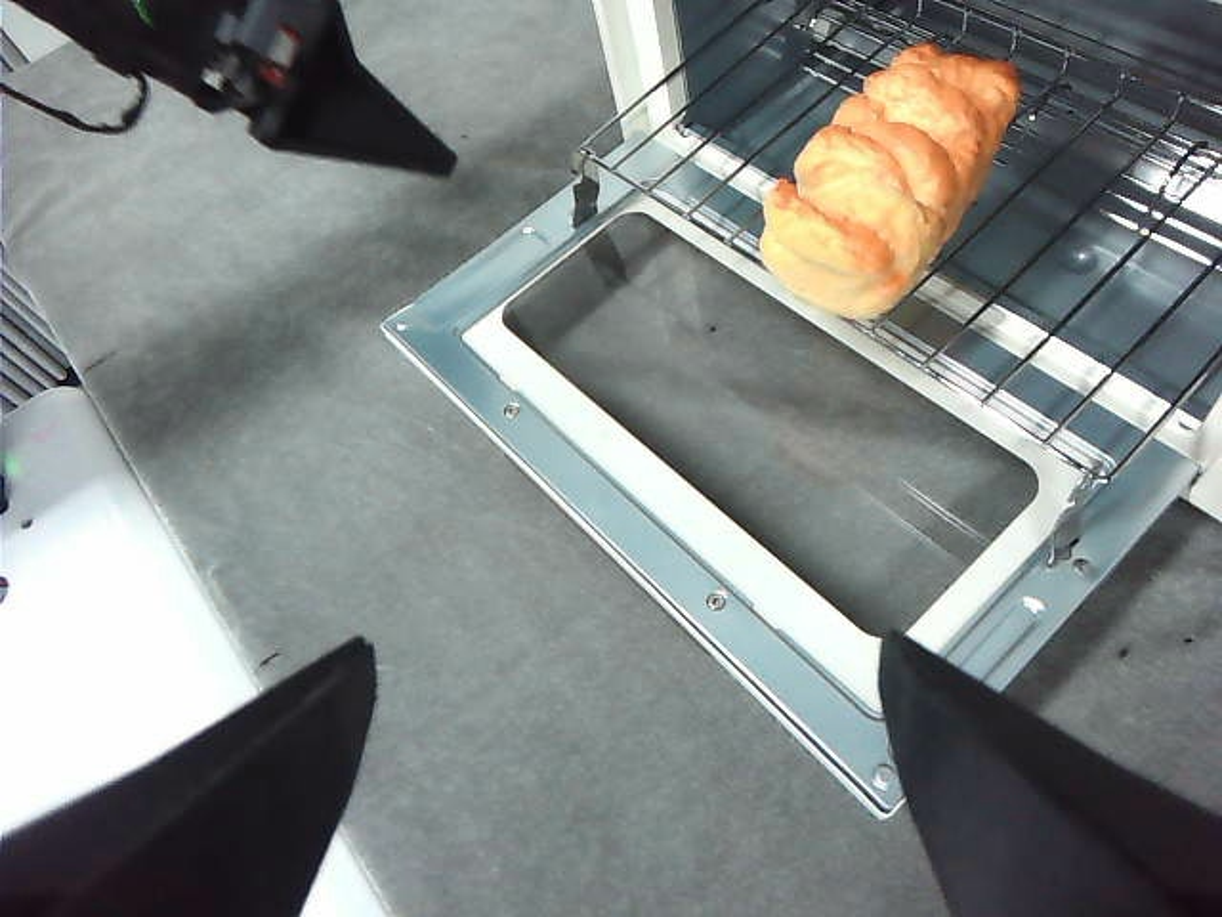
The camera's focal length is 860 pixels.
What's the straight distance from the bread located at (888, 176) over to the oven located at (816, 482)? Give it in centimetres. 12.9
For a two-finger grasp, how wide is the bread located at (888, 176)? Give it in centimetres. 5.3
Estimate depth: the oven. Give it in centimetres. 35.9
